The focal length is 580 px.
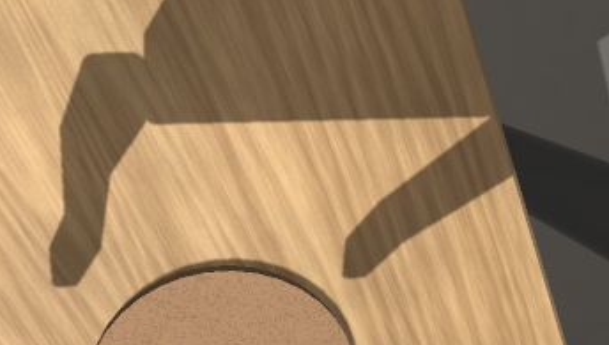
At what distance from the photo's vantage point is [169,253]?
0.173 meters

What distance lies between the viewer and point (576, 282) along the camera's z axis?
4.282ft

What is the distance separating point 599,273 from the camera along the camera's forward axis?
4.302ft

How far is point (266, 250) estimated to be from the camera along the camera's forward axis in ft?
0.593

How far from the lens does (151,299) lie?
0.562 ft

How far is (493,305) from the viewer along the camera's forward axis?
0.679 feet
